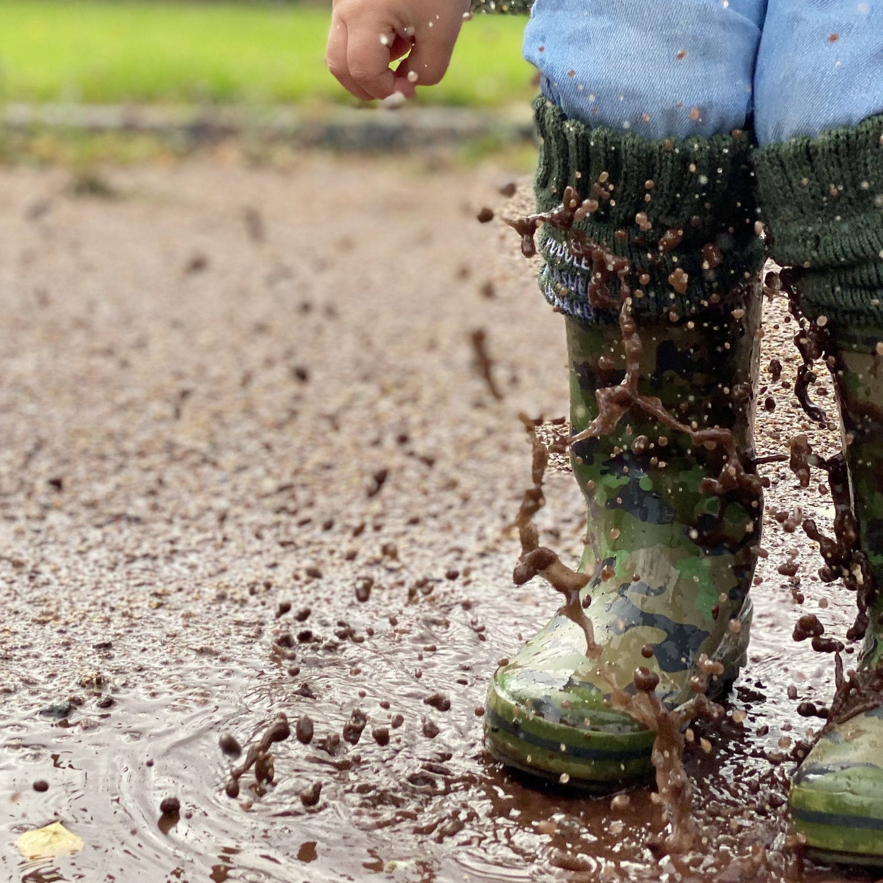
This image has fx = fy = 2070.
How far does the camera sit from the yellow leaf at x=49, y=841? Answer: Its depth is about 80 cm.
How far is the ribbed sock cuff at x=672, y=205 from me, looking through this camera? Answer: The depth is 83 cm.
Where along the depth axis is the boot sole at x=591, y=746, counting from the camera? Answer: That's 84 cm.
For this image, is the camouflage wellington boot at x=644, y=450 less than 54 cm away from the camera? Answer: no
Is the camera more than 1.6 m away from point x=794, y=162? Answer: no
